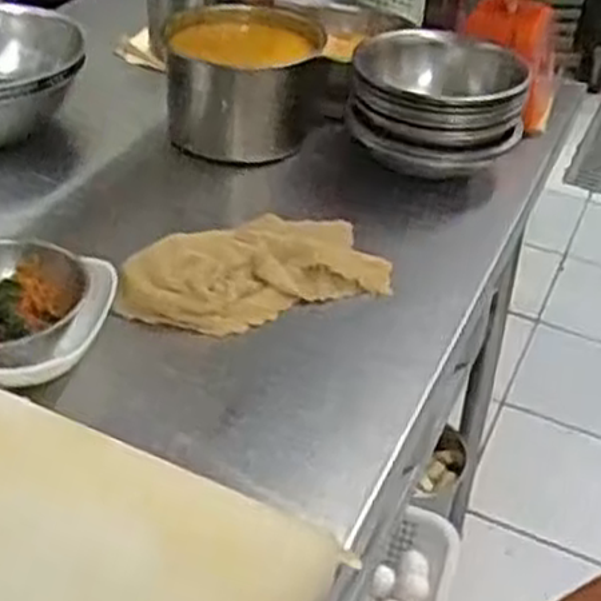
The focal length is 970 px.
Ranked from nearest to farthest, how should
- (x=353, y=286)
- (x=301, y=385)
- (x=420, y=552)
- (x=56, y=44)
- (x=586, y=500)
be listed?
(x=301, y=385)
(x=353, y=286)
(x=56, y=44)
(x=420, y=552)
(x=586, y=500)

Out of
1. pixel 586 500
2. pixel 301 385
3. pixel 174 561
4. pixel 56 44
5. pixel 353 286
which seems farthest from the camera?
pixel 586 500

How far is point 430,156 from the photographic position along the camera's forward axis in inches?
37.60

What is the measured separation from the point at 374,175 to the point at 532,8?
0.285 meters

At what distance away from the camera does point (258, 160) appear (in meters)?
1.016

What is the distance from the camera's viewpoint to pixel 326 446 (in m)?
0.705

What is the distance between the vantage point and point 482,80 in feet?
3.251

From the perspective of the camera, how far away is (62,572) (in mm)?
565

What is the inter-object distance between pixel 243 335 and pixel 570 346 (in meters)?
1.533

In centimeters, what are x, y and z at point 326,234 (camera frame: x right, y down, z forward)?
(2.3, -6.1, 88.7)

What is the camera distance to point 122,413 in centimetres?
71.9

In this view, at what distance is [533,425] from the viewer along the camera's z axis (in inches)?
79.53

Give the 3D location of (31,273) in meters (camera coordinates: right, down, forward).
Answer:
(-0.218, -0.022, 0.776)

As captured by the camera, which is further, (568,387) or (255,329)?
(568,387)

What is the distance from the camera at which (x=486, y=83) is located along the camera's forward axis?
3.242 ft

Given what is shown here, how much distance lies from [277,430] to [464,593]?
42.43 inches

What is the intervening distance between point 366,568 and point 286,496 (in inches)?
28.06

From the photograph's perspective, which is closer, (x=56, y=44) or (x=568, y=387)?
(x=56, y=44)

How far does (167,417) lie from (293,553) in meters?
0.166

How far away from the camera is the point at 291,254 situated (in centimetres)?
85.3

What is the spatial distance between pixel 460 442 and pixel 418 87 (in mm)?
688

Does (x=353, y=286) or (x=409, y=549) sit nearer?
(x=353, y=286)

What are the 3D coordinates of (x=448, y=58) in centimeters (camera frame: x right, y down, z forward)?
(15.6, -25.7, 102.2)
